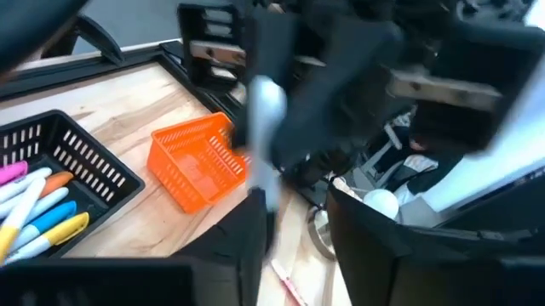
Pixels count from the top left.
On the horizontal axis of the image, the pink marker at column 14, row 170 is positioned relative to the gripper on the left.
To be in the horizontal centre of the wrist-camera image, the white marker at column 14, row 187 would need to be nudged to the right.
